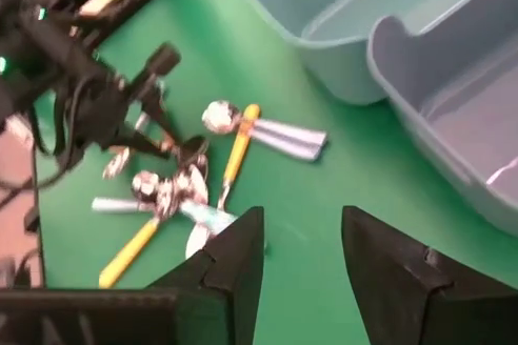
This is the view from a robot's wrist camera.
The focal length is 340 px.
distance left right from fingers to the teal bin @ (x=322, y=5)? 5.1cm right
Relative to where the hand is now, is the orange handle @ (x=252, y=112) left or right? Left
Moving forward 15cm along where it's aimed, does the hand stay short of the teal bin @ (x=322, y=5)? (Y/N) Y
How far does the arm still need to advance before the fingertips are even with the orange handle @ (x=252, y=112)? 29.5cm
